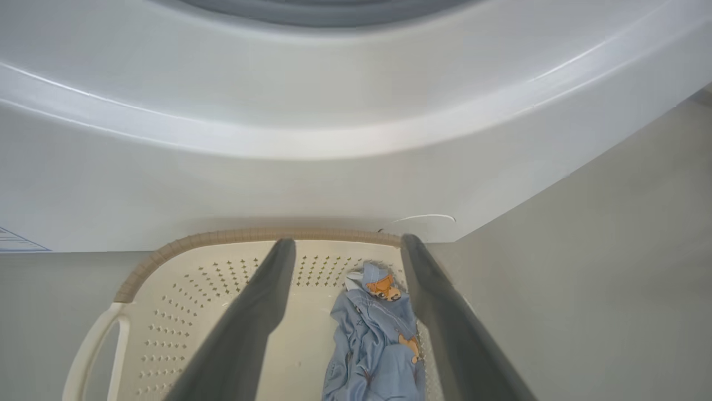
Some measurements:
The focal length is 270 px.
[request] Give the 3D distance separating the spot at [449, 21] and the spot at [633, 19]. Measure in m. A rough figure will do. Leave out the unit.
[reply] 0.10
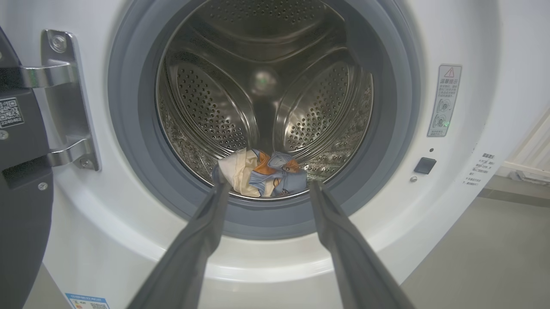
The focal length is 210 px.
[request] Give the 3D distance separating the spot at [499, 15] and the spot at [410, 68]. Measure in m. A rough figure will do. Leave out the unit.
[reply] 0.08
